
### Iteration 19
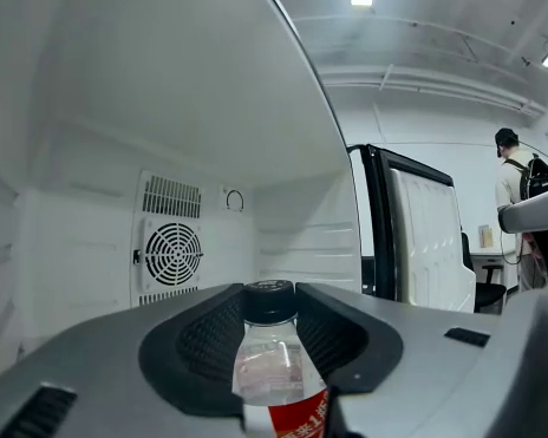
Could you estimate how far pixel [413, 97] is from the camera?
It's 190.2 cm away.
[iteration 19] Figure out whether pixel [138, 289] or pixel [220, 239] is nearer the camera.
Pretty sure it's pixel [138, 289].
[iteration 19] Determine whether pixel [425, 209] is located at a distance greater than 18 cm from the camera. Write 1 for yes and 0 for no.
1

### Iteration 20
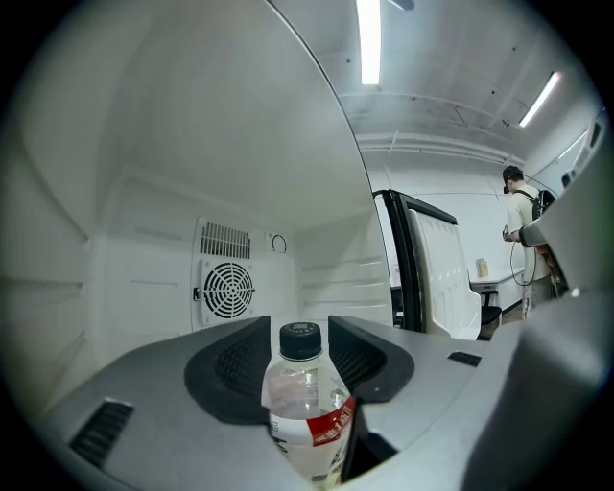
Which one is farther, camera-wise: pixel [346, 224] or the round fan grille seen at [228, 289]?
Pixel [346, 224].
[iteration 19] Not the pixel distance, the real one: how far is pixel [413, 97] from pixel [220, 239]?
331.6 cm or so.
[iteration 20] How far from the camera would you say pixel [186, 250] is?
Approximately 15.7 cm.
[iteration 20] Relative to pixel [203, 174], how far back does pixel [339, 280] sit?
Roughly 15.1 cm.
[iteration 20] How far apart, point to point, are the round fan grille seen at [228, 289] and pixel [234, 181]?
I'd say 15.2 cm.
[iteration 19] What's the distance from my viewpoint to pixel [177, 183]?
Pixel [177, 183] sits about 23.4 cm away.
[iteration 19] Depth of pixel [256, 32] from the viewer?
Maybe 7.5 cm.
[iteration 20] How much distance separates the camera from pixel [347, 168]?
I'd say 17.3 cm.
